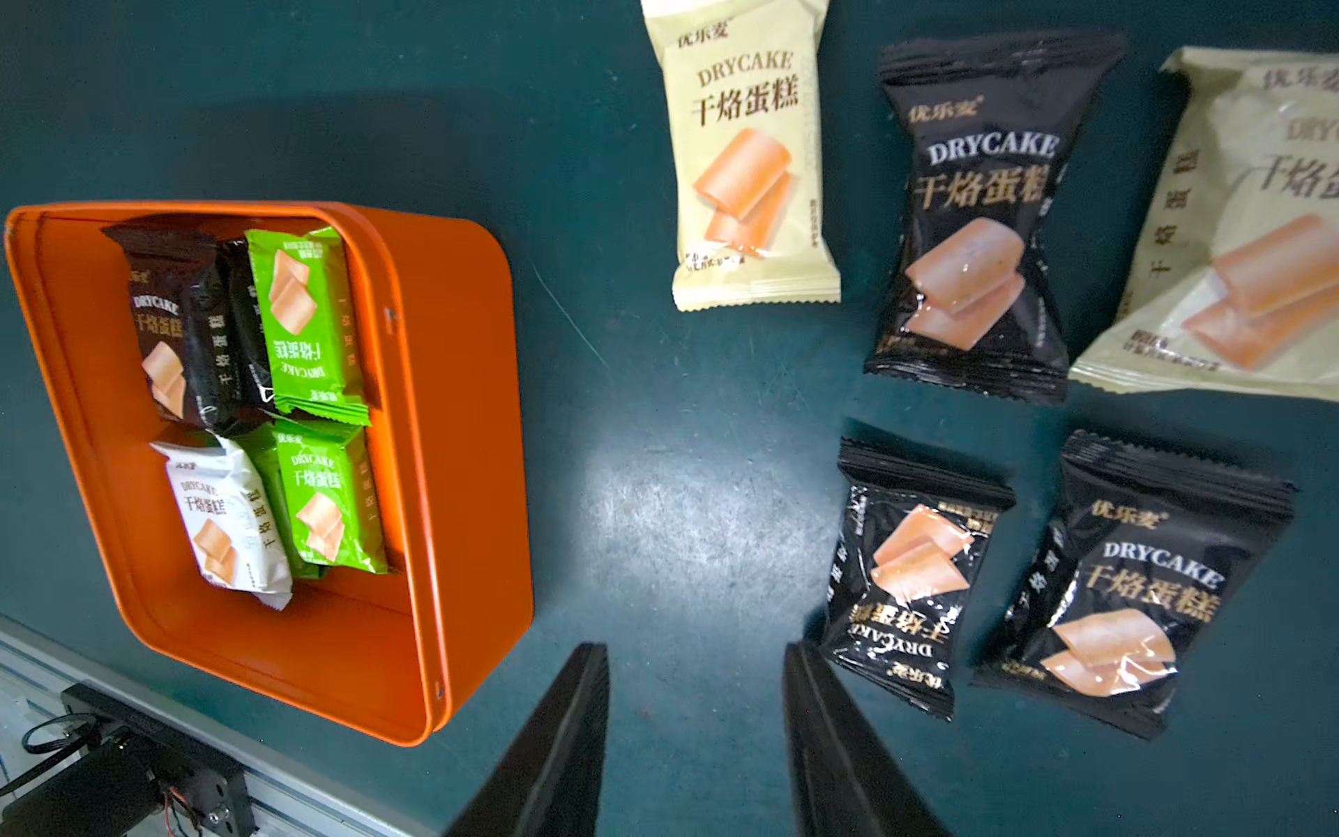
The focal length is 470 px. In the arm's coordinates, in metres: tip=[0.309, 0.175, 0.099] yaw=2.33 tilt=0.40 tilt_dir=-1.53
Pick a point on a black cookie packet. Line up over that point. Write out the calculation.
Black cookie packet: at (923, 513)
Spot straight below the gripper: (760, 505)
Gap right in the picture: about 0.052 m
Gap up in the picture: about 0.010 m
Picture right, in the arm's axes = (cos(yaw), sin(yaw)) = (cos(2.33), sin(2.33)) = (-0.688, 0.725)
Picture up, in the arm's axes = (-sin(yaw), cos(yaw)) = (-0.725, -0.688)
Move = gap right * picture right + gap up * picture up = 0.052 * (-0.688, 0.725) + 0.010 * (-0.725, -0.688) = (-0.043, 0.031) m
Target = tip + move = (0.309, 0.175) + (-0.043, 0.031) = (0.266, 0.206) m
Length of the move = sqrt((-0.043)^2 + 0.031^2) = 0.053 m
Lined up before moving (within 0.02 m)? 0.053 >= 0.02, so no
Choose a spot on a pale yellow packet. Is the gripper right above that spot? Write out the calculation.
Pale yellow packet: at (736, 50)
Spot straight below the gripper: (760, 505)
Gap right in the picture: about -0.010 m
Gap up in the picture: about 0.136 m
Picture right, in the arm's axes = (cos(yaw), sin(yaw)) = (cos(2.33), sin(2.33)) = (-0.688, 0.725)
Picture up, in the arm's axes = (-sin(yaw), cos(yaw)) = (-0.725, -0.688)
Move = gap right * picture right + gap up * picture up = -0.010 * (-0.688, 0.725) + 0.136 * (-0.725, -0.688) = (-0.092, -0.101) m
Target = tip + move = (0.309, 0.175) + (-0.092, -0.101) = (0.217, 0.074) m
Length of the move = sqrt((-0.092)^2 + (-0.101)^2) = 0.137 m
Lined up (within 0.02 m)? 0.137 >= 0.02, so no
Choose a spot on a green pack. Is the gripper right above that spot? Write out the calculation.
Green pack: at (300, 268)
Spot straight below the gripper: (760, 505)
Gap right in the picture: about -0.183 m
Gap up in the picture: about 0.082 m
Picture right, in the arm's axes = (cos(yaw), sin(yaw)) = (cos(2.33), sin(2.33)) = (-0.688, 0.725)
Picture up, in the arm's axes = (-sin(yaw), cos(yaw)) = (-0.725, -0.688)
Move = gap right * picture right + gap up * picture up = -0.183 * (-0.688, 0.725) + 0.082 * (-0.725, -0.688) = (0.066, -0.189) m
Target = tip + move = (0.309, 0.175) + (0.066, -0.189) = (0.375, -0.014) m
Length of the move = sqrt(0.066^2 + (-0.189)^2) = 0.200 m
Lined up (within 0.02 m)? 0.200 >= 0.02, so no
